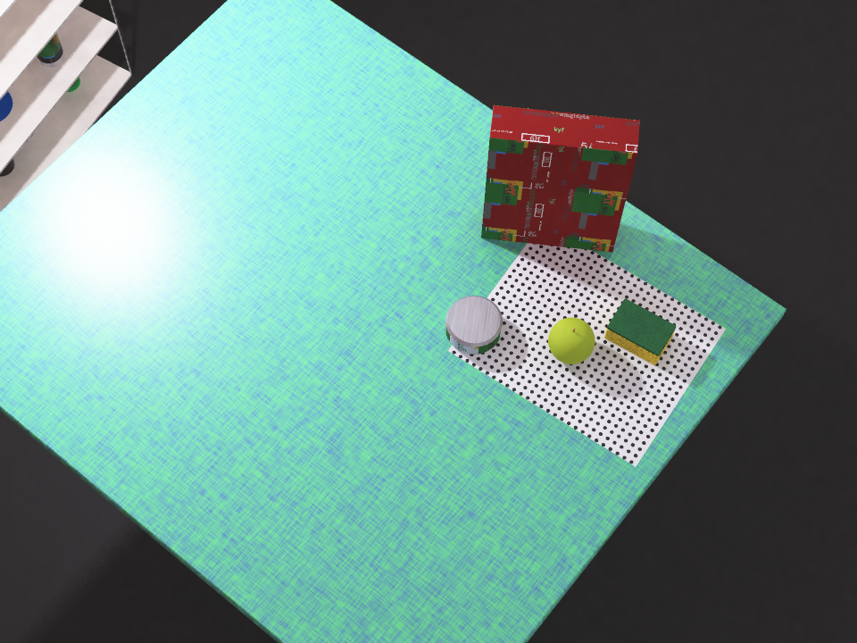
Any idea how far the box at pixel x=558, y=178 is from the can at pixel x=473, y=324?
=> Around 0.8 feet.
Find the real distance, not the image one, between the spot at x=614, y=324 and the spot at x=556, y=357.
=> Around 0.3 feet.
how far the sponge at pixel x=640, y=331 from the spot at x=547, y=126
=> Around 1.2 feet.
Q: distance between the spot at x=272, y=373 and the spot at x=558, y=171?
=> Around 1.7 feet.
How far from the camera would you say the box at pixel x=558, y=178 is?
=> Around 7.1 feet.
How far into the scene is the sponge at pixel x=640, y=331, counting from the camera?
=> Around 7.3 feet.
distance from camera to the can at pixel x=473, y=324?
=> Around 7.3 feet.
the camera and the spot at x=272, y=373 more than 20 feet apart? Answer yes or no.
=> No.
